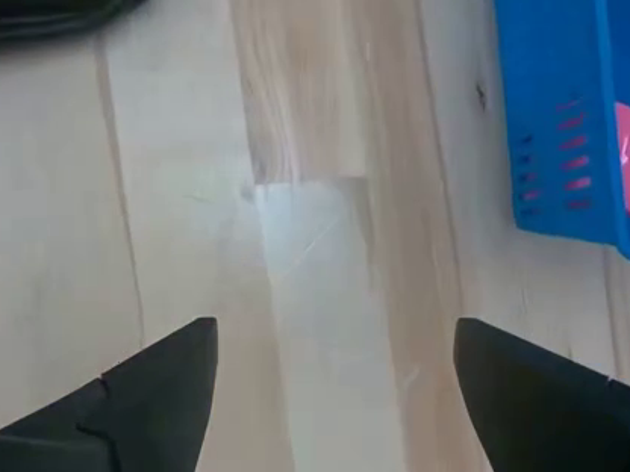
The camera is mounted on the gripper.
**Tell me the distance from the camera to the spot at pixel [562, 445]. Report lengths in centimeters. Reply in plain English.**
Looks like 7.2 cm.

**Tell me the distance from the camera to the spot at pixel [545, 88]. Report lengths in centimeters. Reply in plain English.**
Looks like 18.4 cm.

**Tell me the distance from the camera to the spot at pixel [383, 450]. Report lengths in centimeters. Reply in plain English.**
Looks like 18.3 cm.

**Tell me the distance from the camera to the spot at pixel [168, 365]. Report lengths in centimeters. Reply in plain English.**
Looks like 7.8 cm.

